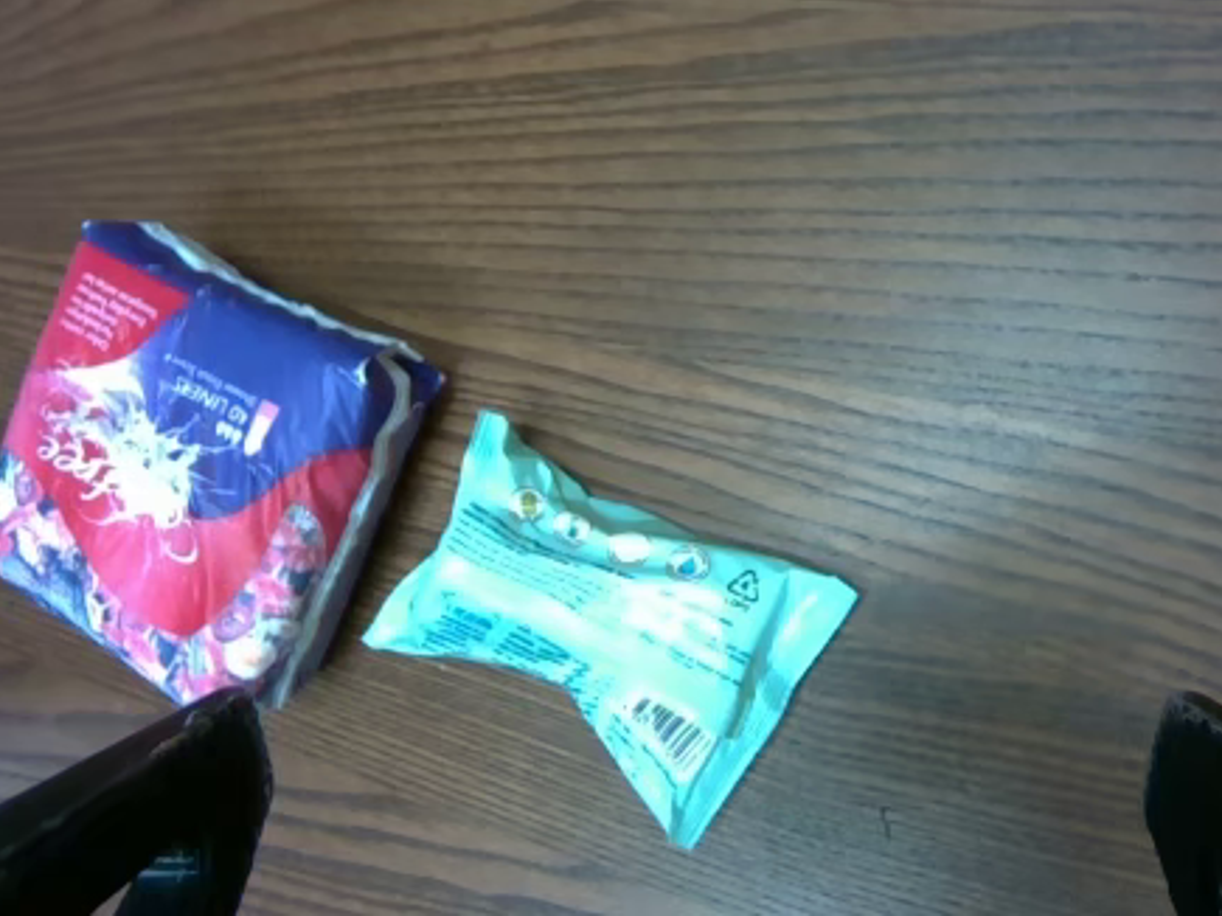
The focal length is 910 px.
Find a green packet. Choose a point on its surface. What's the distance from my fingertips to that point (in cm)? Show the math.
Where the fingertips would meet: pixel (700, 741), depth ≈ 9.5 cm
Green packet: pixel (571, 591), depth ≈ 26.4 cm
Ahead = object depth - fingertip depth = 26.4 - 9.5 = 16.9 cm
Right of the fingertips ≈ -3.8 cm
Down from the fingertips ≈ 1.9 cm
Straight-line distance = sqrt(ahead^2 + right^2 + down^2) = sqrt(16.9^2 + (-3.8)^2 + 1.9^2) = 17.4 cm
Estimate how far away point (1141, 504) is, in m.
0.252
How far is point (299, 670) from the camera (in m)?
0.291
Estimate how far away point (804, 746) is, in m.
0.271
